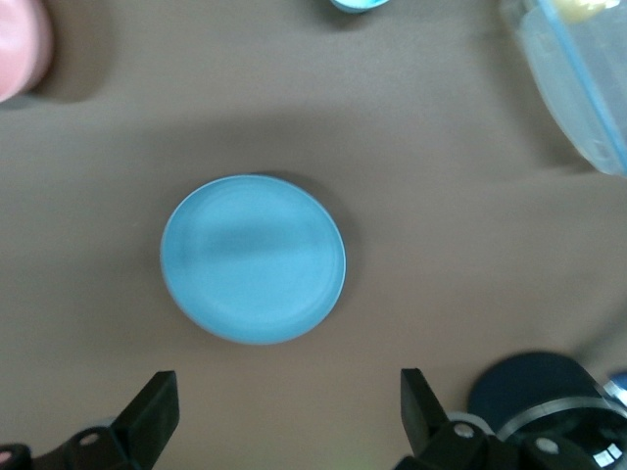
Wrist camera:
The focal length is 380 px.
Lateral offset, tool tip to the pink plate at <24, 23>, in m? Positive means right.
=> -0.250
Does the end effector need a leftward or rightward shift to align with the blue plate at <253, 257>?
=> left
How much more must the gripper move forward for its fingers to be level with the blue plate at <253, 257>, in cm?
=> 26.6
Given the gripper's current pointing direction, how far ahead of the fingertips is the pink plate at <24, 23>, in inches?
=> 8.1
